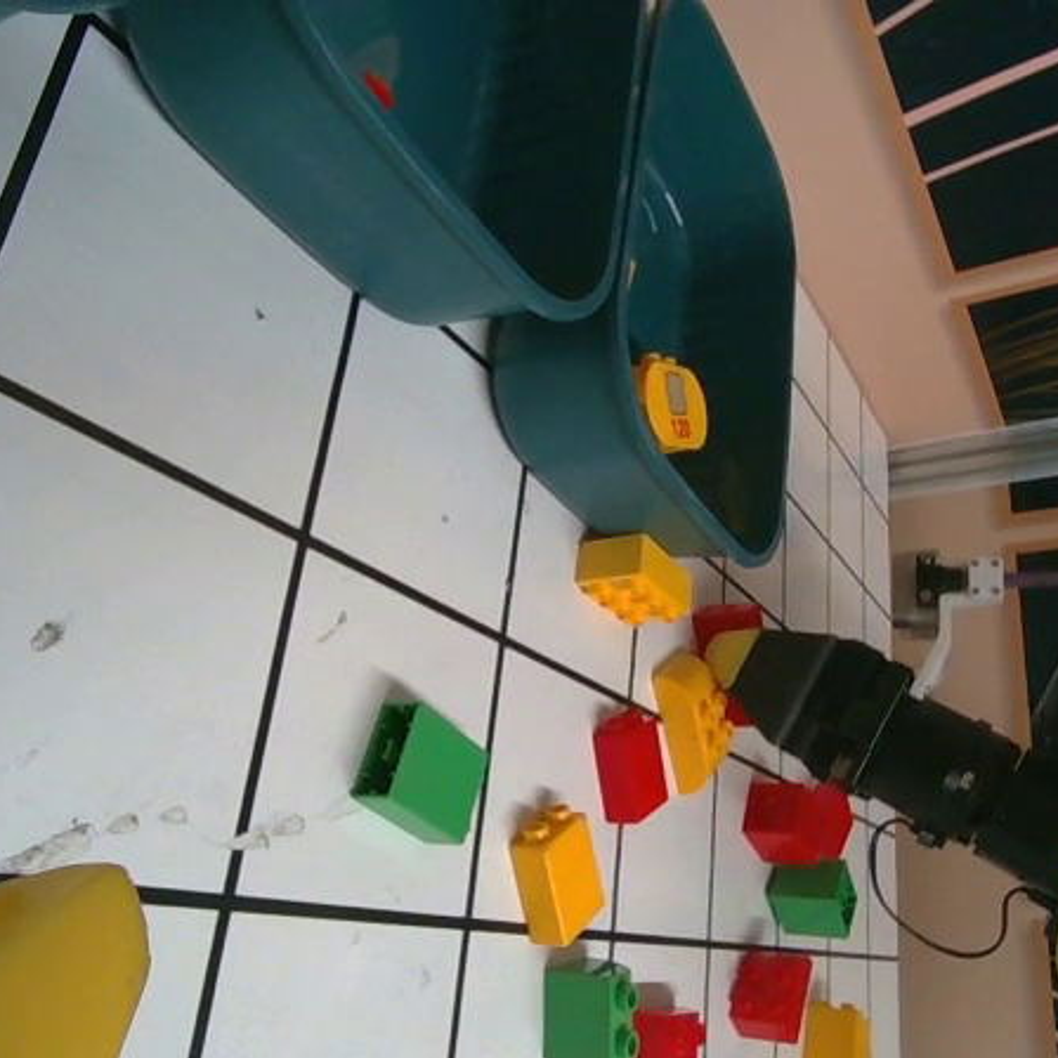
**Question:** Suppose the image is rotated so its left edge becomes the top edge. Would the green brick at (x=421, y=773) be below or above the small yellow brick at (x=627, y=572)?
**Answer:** above

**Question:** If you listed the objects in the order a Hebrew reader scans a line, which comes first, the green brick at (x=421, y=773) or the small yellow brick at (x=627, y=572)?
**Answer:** the small yellow brick

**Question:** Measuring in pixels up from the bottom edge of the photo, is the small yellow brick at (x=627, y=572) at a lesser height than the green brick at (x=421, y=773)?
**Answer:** no

